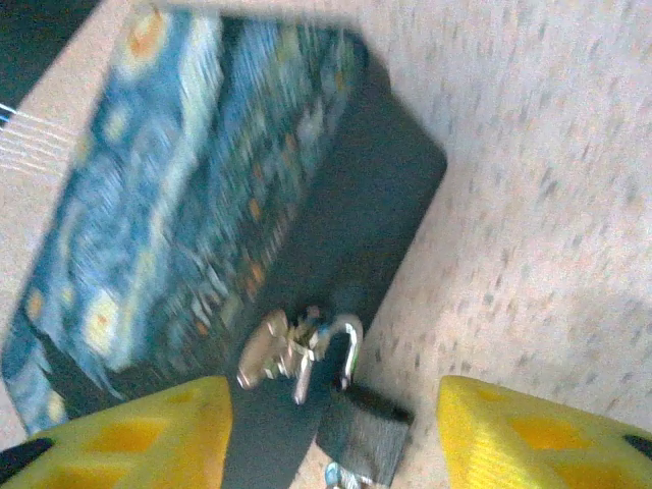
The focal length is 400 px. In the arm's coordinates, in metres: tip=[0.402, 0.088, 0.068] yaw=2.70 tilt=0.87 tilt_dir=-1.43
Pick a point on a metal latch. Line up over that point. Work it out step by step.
Metal latch: at (273, 347)
Where the gripper would land: (430, 375)
Offset right in the image: about -0.023 m
Offset up in the image: about 0.010 m
Image right, in the arm's axes = (cos(yaw), sin(yaw)) = (cos(2.70), sin(2.70)) = (-0.904, 0.427)
Image up, in the arm's axes = (-sin(yaw), cos(yaw)) = (-0.427, -0.904)
Move = offset right * image right + offset up * image up = -0.023 * (-0.904, 0.427) + 0.010 * (-0.427, -0.904) = (0.017, -0.019) m
New position = tip + move = (0.402, 0.088) + (0.017, -0.019) = (0.419, 0.069) m
Distance to move = sqrt(0.017^2 + (-0.019)^2) = 0.025 m
Lined up before the move (within 0.02 m)? 0.025 >= 0.02, so no
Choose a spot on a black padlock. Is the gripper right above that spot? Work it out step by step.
Black padlock: at (365, 430)
Where the gripper would land: (430, 375)
Offset right in the image: about -0.021 m
Offset up in the image: about -0.019 m
Image right, in the arm's axes = (cos(yaw), sin(yaw)) = (cos(2.70), sin(2.70)) = (-0.904, 0.427)
Image up, in the arm's axes = (-sin(yaw), cos(yaw)) = (-0.427, -0.904)
Move = offset right * image right + offset up * image up = -0.021 * (-0.904, 0.427) + (-0.019) * (-0.427, -0.904) = (0.027, 0.008) m
New position = tip + move = (0.402, 0.088) + (0.027, 0.008) = (0.429, 0.096) m
Distance to move = sqrt(0.027^2 + 0.008^2) = 0.028 m
Lined up (within 0.02 m)? 0.028 >= 0.02, so no
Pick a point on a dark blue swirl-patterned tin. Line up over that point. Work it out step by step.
Dark blue swirl-patterned tin: at (173, 213)
Where the gripper would land: (430, 375)
Offset right in the image: about -0.052 m
Offset up in the image: about 0.052 m
Image right, in the arm's axes = (cos(yaw), sin(yaw)) = (cos(2.70), sin(2.70)) = (-0.904, 0.427)
Image up, in the arm's axes = (-sin(yaw), cos(yaw)) = (-0.427, -0.904)
Move = offset right * image right + offset up * image up = -0.052 * (-0.904, 0.427) + 0.052 * (-0.427, -0.904) = (0.025, -0.069) m
New position = tip + move = (0.402, 0.088) + (0.025, -0.069) = (0.427, 0.019) m
Distance to move = sqrt(0.025^2 + (-0.069)^2) = 0.073 m
Lined up before the move (within 0.02 m)? 0.073 >= 0.02, so no
